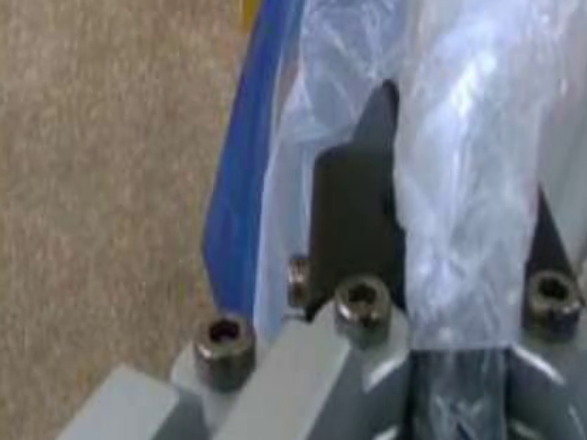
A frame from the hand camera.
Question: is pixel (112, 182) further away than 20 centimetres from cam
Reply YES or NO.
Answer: YES.

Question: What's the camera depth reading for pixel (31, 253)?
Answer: 44.8 centimetres.

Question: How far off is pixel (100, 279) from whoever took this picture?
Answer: 44.7 centimetres.

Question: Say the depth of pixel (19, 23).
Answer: 49.5 centimetres.

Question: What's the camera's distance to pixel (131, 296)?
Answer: 44.5 centimetres.

